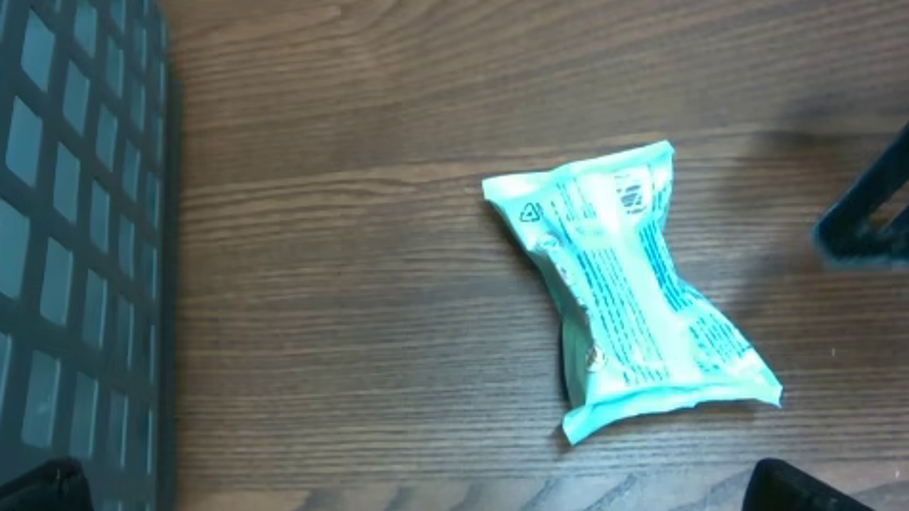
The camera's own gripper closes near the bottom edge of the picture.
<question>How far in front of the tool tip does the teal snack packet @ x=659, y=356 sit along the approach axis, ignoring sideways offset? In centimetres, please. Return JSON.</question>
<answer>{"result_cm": 12.7}</answer>
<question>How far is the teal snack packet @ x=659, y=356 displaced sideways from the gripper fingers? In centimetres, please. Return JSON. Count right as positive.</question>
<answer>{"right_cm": 9.7}</answer>
